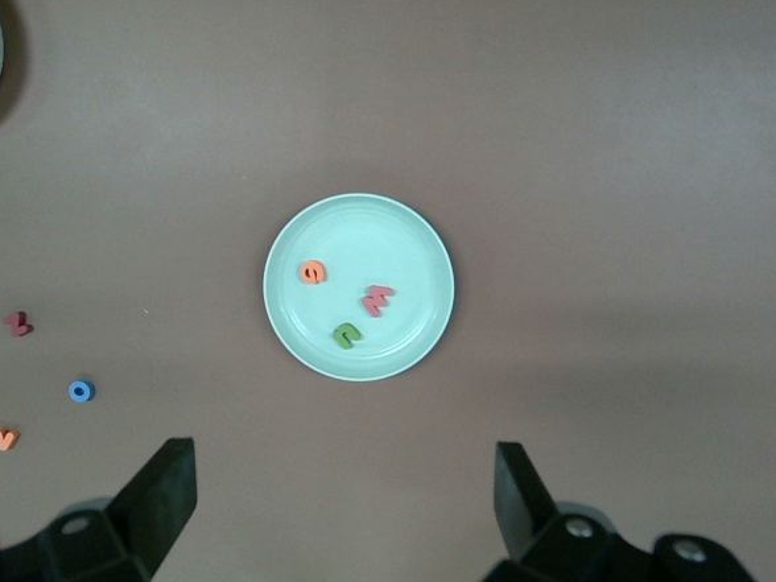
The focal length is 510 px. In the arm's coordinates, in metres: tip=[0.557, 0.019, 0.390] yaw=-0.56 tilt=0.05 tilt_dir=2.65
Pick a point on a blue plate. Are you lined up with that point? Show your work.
Blue plate: at (370, 239)
Where the gripper would land: (388, 279)
Error right in the picture ≈ -0.019 m
Error up in the picture ≈ 0.044 m
Picture right, in the arm's axes = (cos(yaw), sin(yaw)) = (cos(-0.56), sin(-0.56)) = (0.847, -0.531)
Picture up, in the arm's axes = (-sin(yaw), cos(yaw)) = (0.531, 0.847)
Move = error right * picture right + error up * picture up = -0.019 * (0.847, -0.531) + 0.044 * (0.531, 0.847) = (0.007, 0.047) m
Goal = tip + move = (0.557, 0.019) + (0.007, 0.047) = (0.564, 0.066) m
Distance to move = sqrt(0.007^2 + 0.047^2) = 0.048 m
Lined up (within 0.02 m)? 0.048 >= 0.02, so no
